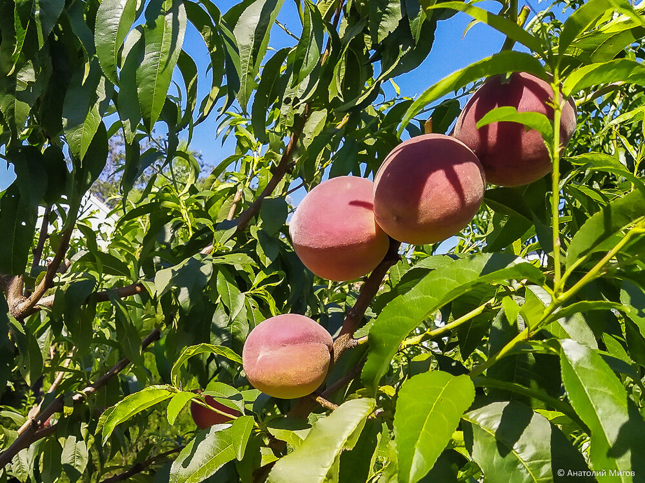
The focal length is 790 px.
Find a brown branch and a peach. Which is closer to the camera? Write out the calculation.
Brown branch: at (273, 181), depth ≈ 72.8 cm
Peach: at (511, 138), depth ≈ 45.1 cm
Comparison: 45.1 < 72.8
Closer to the camera: peach
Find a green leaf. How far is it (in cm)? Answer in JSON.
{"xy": [433, 301], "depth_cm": 40.0}
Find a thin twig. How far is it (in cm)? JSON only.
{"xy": [101, 295], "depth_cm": 69.0}
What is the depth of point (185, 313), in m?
0.675
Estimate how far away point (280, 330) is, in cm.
50.5
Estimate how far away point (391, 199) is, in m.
0.446
